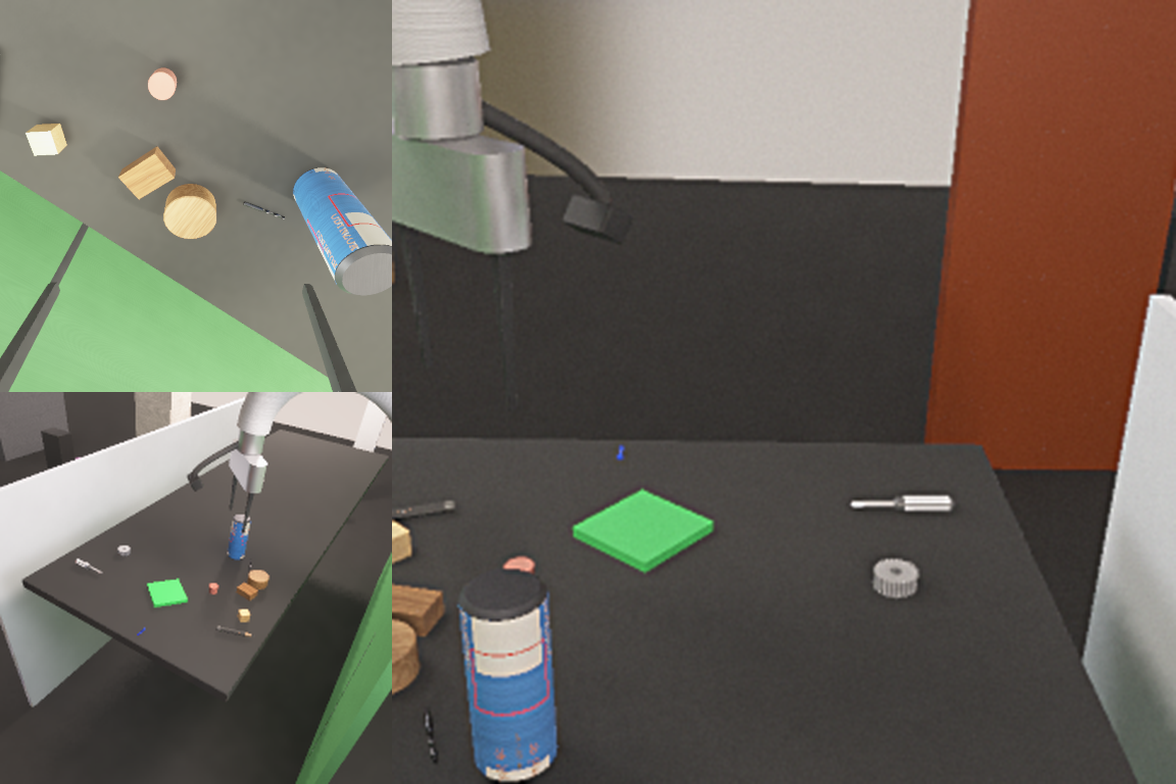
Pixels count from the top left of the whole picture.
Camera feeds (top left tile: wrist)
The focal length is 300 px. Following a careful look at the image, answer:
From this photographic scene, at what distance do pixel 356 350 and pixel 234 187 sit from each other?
15.52 inches

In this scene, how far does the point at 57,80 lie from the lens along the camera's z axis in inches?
11.19

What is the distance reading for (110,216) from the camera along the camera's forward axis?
1.197ft

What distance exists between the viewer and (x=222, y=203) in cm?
35.3

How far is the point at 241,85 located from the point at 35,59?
0.608 ft

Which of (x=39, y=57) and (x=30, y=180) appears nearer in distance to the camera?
(x=39, y=57)

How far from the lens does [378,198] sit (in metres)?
0.346

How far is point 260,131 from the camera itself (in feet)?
1.003

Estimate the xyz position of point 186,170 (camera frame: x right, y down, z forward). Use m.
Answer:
(-0.010, -0.028, 0.330)

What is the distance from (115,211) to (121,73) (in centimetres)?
15.5

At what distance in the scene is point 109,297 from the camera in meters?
0.611

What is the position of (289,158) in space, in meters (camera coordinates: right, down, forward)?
(0.100, -0.040, 0.321)

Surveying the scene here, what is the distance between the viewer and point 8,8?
25.5 cm

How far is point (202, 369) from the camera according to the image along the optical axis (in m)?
0.658

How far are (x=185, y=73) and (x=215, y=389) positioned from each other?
642 mm
